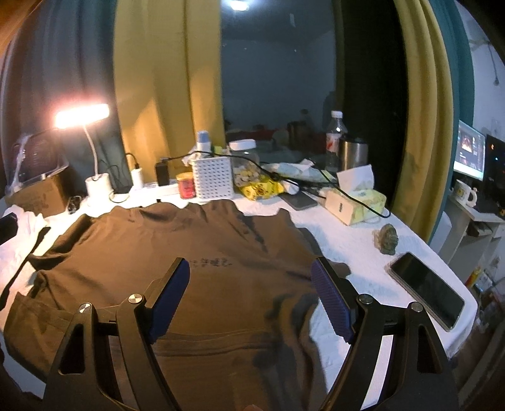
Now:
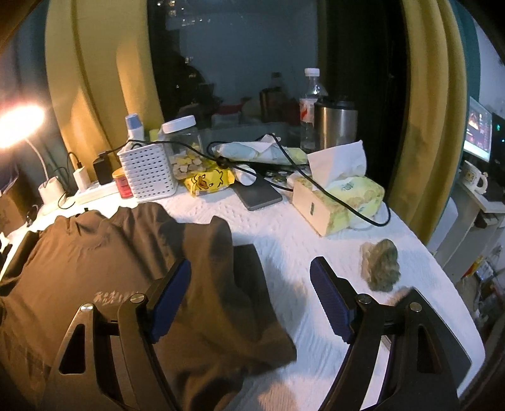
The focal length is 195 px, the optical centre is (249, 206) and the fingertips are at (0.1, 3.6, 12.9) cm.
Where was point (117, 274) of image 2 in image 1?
[202, 250]
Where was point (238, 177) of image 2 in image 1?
[286, 188]
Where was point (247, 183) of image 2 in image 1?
[292, 193]
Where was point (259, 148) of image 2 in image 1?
[301, 168]
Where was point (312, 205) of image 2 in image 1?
[341, 204]
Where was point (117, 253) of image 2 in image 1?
[199, 234]
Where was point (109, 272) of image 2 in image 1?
[192, 249]
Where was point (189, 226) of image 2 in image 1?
[256, 218]
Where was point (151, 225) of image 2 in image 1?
[226, 216]
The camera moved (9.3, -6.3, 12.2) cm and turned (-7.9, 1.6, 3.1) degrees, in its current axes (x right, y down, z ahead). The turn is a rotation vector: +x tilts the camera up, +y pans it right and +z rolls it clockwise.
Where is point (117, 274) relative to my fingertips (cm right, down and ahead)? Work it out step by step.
Same point in image 1: (202, 250)
Lens distortion: too large to triangulate
Depth ≈ 20.9 cm
Right of the camera ≈ -18.1 cm
Down from the camera ≈ 9.2 cm
Offset = (right, down, depth) - fingertips = (-18.1, 9.2, 20.9) - (0.1, 3.6, 12.9) = (-18.2, 5.6, 8.0) cm
Would closing now pinch that exact spot? no
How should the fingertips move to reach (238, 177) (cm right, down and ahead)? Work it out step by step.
Same point in image 1: (286, 188)
Lens distortion: small
Corrected for the turn = (286, 188) rotated by (7.9, -1.6, -3.1) degrees = (279, 159)
Parallax in x = 279 - 238 = 41 px
Pixels from centre = 279 - 249 = 30 px
Depth = (focal length * move right - pixels from centre * move ahead) / parallax = (195 * 9.3 - 30 * 12.2) / 41 = (1813.5 - 366) / 41 = 1447.5 / 41 = 35.3 cm
Right of the camera = (x - centre x) * depth / focal length = (238 - 249) * 35.3 / 195 = -2.0 cm
Down from the camera = (y - centre y) * depth / focal length = (177 - 206) * 35.3 / 195 = -5.2 cm
Offset = (right, down, depth) - fingertips = (-2.0, -5.2, 35.3) - (0.1, 3.6, 12.9) = (-2.1, -8.8, 22.4) cm
Would closing now pinch that exact spot? no
